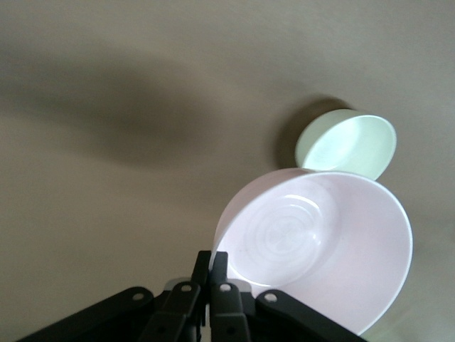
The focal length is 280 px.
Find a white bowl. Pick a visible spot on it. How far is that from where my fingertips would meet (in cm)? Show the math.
Where the fingertips would meet: at (212, 278), depth ≈ 16.4 cm
White bowl: at (324, 238), depth ≈ 19.8 cm
Forward = object depth - fingertip depth = 19.8 - 16.4 = 3.4 cm
Right of the fingertips ≈ 7.9 cm
Down from the fingertips ≈ -1.6 cm
Straight-line distance = sqrt(forward^2 + right^2 + down^2) = sqrt(3.4^2 + 7.9^2 + (-1.6)^2) = 8.7 cm
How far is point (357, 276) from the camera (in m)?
0.19
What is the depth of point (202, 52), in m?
0.25
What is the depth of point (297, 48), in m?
0.27
